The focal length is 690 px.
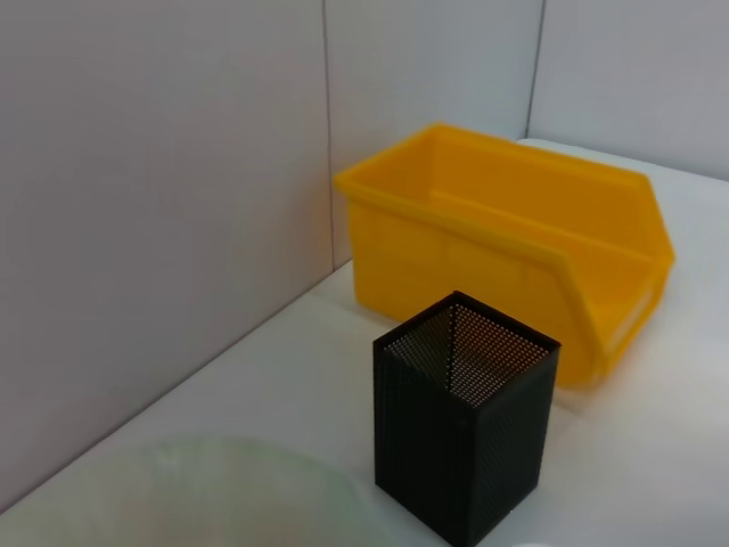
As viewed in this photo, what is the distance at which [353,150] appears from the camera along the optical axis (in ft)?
1.912

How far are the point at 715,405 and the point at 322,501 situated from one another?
0.286 metres

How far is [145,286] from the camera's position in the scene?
0.444 metres

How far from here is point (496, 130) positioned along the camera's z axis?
80.3 centimetres

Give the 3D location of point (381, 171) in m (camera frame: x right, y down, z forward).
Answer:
(0.019, -0.082, 0.541)

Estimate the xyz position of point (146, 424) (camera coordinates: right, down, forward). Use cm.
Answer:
(-14.2, 10.1, 47.3)

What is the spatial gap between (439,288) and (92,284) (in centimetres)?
23.5

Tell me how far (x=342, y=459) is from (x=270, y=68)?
0.866 feet

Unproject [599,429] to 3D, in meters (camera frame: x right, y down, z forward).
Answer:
(0.161, 0.101, 0.463)

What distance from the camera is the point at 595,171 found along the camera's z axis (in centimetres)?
52.1

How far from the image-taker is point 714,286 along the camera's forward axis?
59.9cm

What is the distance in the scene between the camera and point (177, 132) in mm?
425

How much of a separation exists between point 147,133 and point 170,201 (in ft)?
0.155

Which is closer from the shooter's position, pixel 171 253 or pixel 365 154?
pixel 171 253

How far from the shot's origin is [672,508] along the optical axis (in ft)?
1.343

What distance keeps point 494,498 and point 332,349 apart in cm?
19.2

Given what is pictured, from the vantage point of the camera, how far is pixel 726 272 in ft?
2.021

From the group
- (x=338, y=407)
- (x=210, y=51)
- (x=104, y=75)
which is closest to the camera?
(x=104, y=75)

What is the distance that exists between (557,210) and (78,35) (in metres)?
0.364

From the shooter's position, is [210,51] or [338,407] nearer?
[210,51]

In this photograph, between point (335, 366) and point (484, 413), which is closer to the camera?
point (484, 413)

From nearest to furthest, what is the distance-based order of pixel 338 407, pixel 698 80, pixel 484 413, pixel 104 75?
1. pixel 484 413
2. pixel 104 75
3. pixel 338 407
4. pixel 698 80

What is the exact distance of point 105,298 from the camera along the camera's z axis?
0.422 metres
